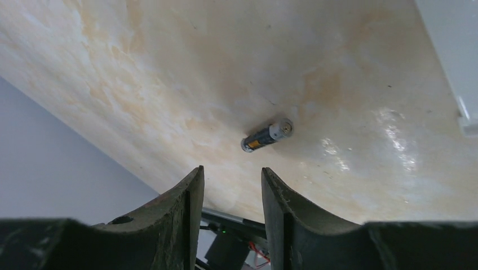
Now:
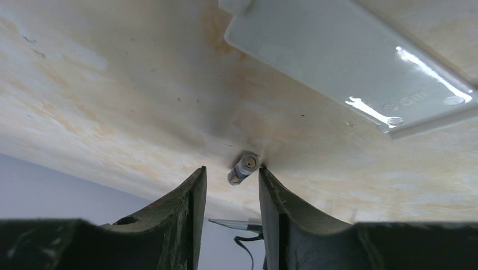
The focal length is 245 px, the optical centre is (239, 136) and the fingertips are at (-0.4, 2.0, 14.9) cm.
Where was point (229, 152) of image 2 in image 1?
[264, 111]
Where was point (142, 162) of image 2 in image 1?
[144, 101]
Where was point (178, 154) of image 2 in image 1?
[199, 102]
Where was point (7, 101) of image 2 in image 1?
out of view
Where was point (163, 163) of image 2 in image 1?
[169, 109]
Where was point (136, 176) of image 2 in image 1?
[117, 119]
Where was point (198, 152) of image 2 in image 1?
[227, 104]
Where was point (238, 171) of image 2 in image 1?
[266, 133]
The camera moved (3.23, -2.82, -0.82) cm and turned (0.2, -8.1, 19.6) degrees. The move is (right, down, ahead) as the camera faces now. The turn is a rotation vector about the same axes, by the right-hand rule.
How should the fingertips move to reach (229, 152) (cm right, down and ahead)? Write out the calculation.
Match in image 1: (264, 111)
Lens distortion: small
Without the rotation = (264, 111) rotated by (-0.2, 8.1, -19.6) degrees = (289, 98)
Shift in x = 289 - 229 = 60 px
Pixels from centre = 289 - 239 = 50 px
Depth = (focal length × move right - pixels from centre × move ahead) / shift = (245 × 3.23 - 50 × (-0.82)) / 60 = (791.35 - (-41)) / 60 = 832.35 / 60 = 13.9 cm
Right of the camera = (x - centre x) × depth / focal length = (229 - 239) × 13.9 / 245 = -0.6 cm
Down from the camera = (y - centre y) × depth / focal length = (152 - 136) × 13.9 / 245 = 0.9 cm
From the fingertips = (right, down, depth) - fingertips = (-0.6, 0.9, 13.9) - (-0.4, 2.0, 14.9) = (-0.2, -1.1, -1.0) cm
Would closing now pinch that exact spot? maybe
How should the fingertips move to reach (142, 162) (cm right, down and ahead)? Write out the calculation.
Match in image 1: (144, 101)
Lens distortion: small
Without the rotation = (144, 101) rotated by (-0.2, 8.1, -19.6) degrees = (176, 130)
Shift in x = 176 - 142 = 34 px
Pixels from centre = 176 - 239 = -63 px
Depth = (focal length × move right - pixels from centre × move ahead) / shift = (245 × 3.23 - (-63) × (-0.82)) / 34 = (791.35 - 51.66) / 34 = 739.69 / 34 = 21.8 cm
Right of the camera = (x - centre x) × depth / focal length = (142 - 239) × 21.8 / 245 = -8.6 cm
Down from the camera = (y - centre y) × depth / focal length = (162 - 136) × 21.8 / 245 = 2.3 cm
From the fingertips = (right, down, depth) - fingertips = (-8.6, 2.3, 21.8) - (-0.4, 2.0, 14.9) = (-8.2, 0.3, 6.9) cm
Would closing now pinch that exact spot? no
